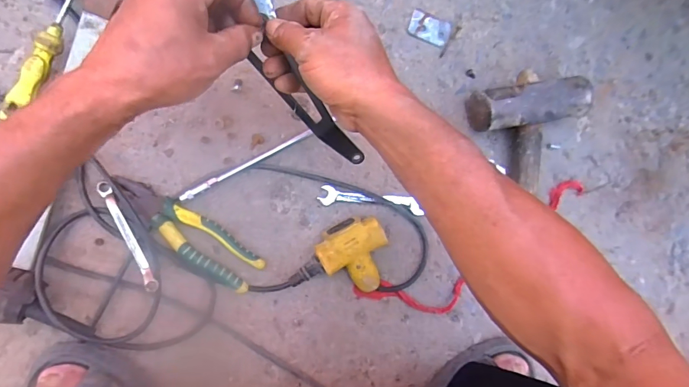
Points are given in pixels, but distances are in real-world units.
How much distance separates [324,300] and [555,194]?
1.136ft

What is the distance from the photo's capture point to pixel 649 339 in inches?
9.99

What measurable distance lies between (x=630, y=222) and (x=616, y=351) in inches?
17.03

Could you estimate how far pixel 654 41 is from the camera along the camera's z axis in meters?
0.585

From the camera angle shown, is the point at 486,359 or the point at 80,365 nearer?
the point at 80,365

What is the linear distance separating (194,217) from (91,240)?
4.94 inches

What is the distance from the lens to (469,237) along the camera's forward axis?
30.0 cm

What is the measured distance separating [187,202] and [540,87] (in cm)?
44.3

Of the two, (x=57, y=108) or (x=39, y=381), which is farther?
(x=39, y=381)

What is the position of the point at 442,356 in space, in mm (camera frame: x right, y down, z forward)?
(130, 218, 549)

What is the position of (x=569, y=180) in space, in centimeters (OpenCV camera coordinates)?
(31.1, -1.8, 57.0)

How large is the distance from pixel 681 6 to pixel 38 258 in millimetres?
891

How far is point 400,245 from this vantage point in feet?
1.712

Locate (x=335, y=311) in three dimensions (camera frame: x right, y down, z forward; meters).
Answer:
(-0.012, 0.150, 0.514)

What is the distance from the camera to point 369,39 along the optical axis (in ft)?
0.992

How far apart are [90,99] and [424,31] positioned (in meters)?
0.402

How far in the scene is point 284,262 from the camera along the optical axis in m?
0.501

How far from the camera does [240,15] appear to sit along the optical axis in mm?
309

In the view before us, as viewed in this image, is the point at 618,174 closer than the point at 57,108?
No

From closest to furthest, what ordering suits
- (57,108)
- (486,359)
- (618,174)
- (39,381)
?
1. (57,108)
2. (39,381)
3. (486,359)
4. (618,174)

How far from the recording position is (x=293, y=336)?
0.511 meters

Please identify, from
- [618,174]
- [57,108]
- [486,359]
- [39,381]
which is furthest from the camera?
[618,174]

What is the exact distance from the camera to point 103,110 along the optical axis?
24.8 centimetres
